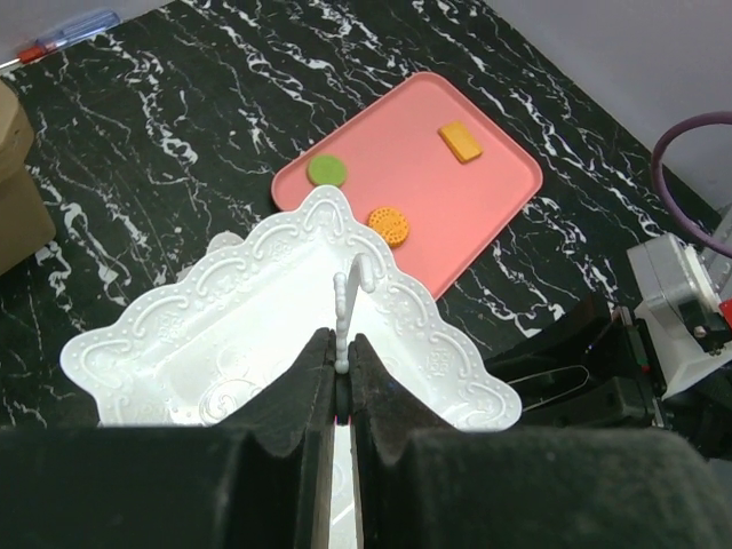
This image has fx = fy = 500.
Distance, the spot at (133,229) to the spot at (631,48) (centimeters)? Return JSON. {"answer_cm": 69.8}
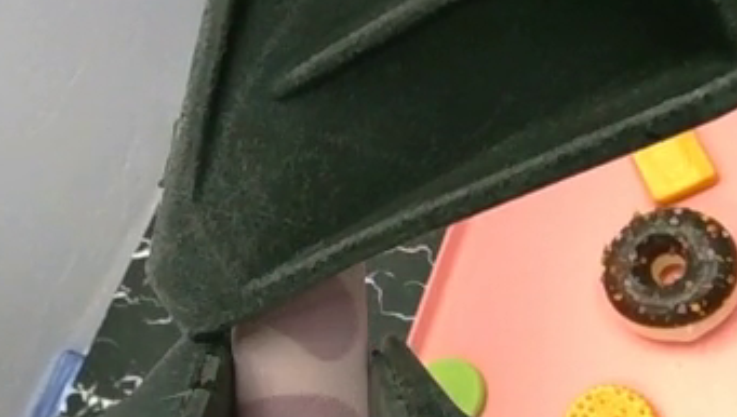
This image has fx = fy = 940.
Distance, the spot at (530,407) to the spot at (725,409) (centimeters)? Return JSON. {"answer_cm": 9.7}
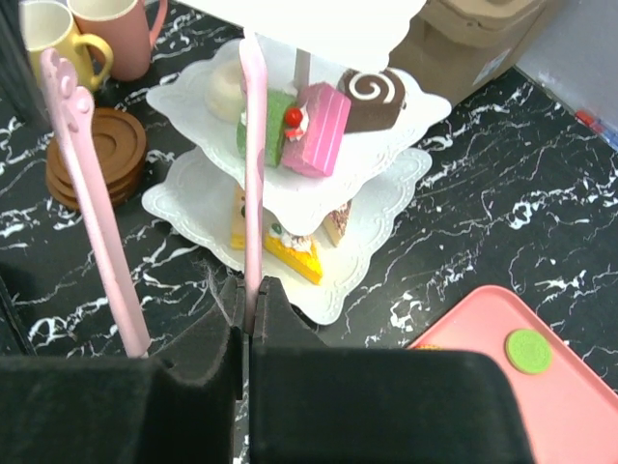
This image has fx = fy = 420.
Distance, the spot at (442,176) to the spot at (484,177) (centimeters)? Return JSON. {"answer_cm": 5.2}
